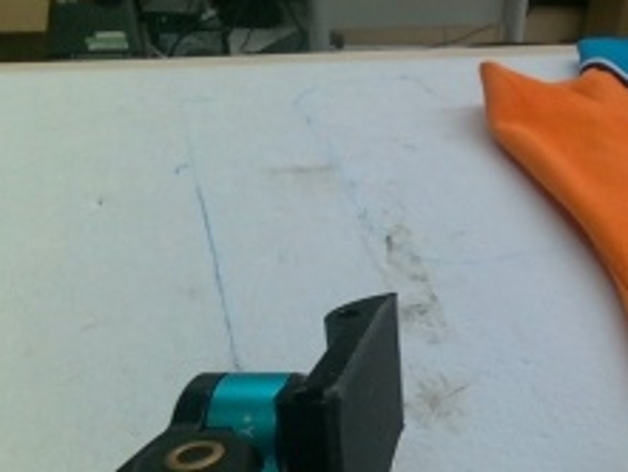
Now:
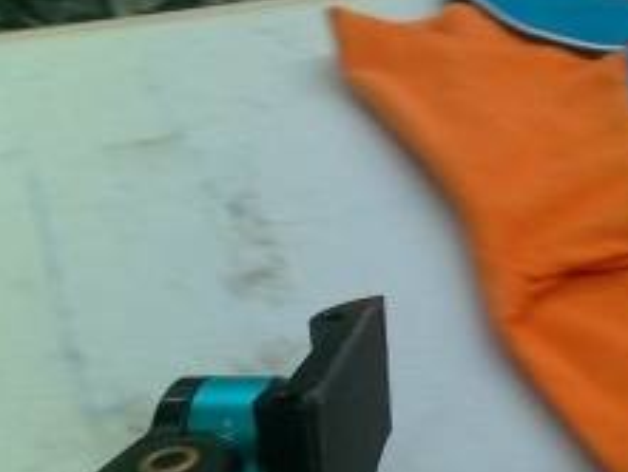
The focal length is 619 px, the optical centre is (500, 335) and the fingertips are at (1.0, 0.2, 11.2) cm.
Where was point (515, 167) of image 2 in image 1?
out of view
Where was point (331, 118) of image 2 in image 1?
[478, 165]
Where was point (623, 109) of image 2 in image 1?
out of view
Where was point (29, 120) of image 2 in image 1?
[196, 138]
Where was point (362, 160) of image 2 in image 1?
[510, 209]
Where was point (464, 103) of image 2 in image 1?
[610, 165]
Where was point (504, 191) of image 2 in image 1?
out of view
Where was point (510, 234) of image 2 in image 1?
out of view
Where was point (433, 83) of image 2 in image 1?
[579, 143]
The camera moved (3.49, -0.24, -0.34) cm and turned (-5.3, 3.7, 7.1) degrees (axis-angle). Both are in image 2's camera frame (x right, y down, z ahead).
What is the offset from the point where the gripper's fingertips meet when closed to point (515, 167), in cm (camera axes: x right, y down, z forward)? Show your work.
Same point in image 1: out of view, so can't triangulate
Depth by eye ≈ 22.9 cm
Right of the camera = (x - centre x) × depth / focal length = (515 - 500) × 22.9 / 619 = 0.6 cm
Down from the camera = (y - centre y) × depth / focal length = (167 - 335) × 22.9 / 619 = -6.2 cm
Offset = (right, down, depth) - fingertips = (0.6, -6.2, 22.9) - (1.0, 0.2, 11.2) = (-0.4, -6.4, 11.7) cm
Between the fingers? no
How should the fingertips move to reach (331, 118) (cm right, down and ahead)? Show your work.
Same point in image 1: (478, 165)
Lens distortion: small
Corrected for the turn = (478, 165) rotated by (5.3, -3.7, -7.1) degrees = (411, 107)
Disparity in x = 411 - 331 = 80 px
Pixels from centre = 411 - 500 = -89 px
Depth = (focal length × move right - pixels from centre × move ahead) / disparity = (619 × 3.49 - (-89) × (-0.34)) / 80 = (2160.31 - 30.26) / 80 = 2130.05 / 80 = 26.6 cm
Right of the camera = (x - centre x) × depth / focal length = (331 - 500) × 26.6 / 619 = -7.3 cm
Down from the camera = (y - centre y) × depth / focal length = (118 - 335) × 26.6 / 619 = -9.3 cm
Offset = (right, down, depth) - fingertips = (-7.3, -9.3, 26.6) - (1.0, 0.2, 11.2) = (-8.3, -9.5, 15.4) cm
Between the fingers? no
